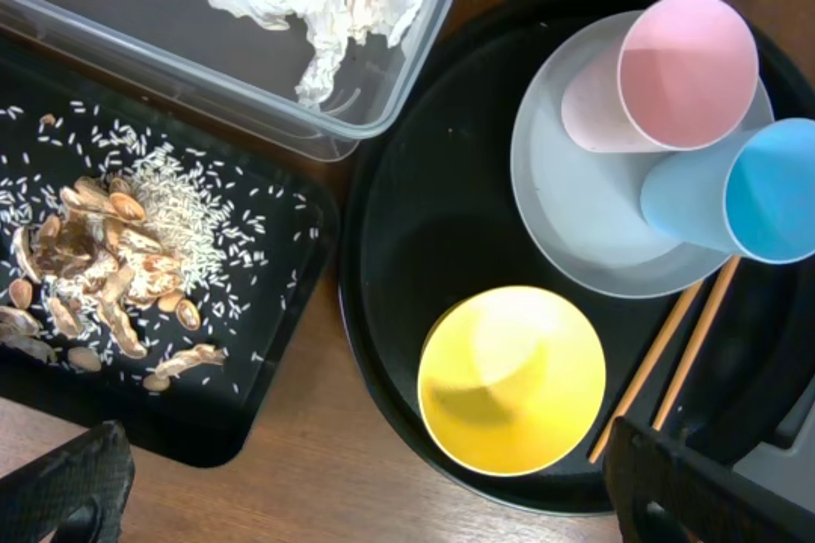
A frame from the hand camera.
Aligning the TCP with the shallow black tray near (x=187, y=423) requires a shift to the left.
The along-axis distance from the fingertips to the shallow black tray near (x=187, y=423) works out to 176 millimeters.
